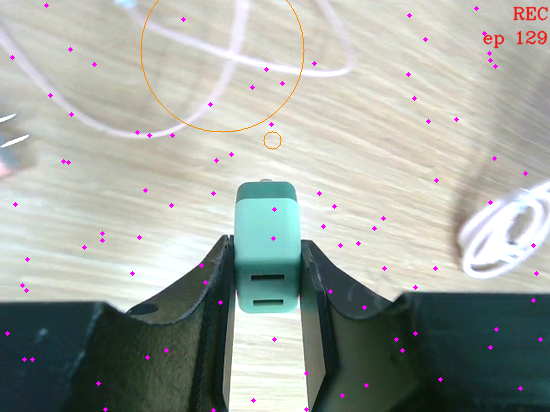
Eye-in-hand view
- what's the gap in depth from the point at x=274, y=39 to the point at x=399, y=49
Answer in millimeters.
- 37 millimetres
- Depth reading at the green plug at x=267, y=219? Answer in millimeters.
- 139 millimetres
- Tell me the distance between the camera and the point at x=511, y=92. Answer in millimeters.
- 333 millimetres
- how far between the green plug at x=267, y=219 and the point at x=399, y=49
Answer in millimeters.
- 224 millimetres
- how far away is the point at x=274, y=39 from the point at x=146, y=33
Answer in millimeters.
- 87 millimetres
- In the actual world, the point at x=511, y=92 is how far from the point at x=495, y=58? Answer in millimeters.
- 40 millimetres
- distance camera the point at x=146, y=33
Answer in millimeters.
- 213 millimetres
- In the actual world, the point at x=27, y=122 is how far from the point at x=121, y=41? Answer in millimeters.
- 75 millimetres
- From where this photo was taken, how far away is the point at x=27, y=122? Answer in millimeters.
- 200 millimetres
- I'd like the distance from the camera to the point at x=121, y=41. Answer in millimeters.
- 209 millimetres
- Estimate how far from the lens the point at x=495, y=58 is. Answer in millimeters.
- 318 millimetres
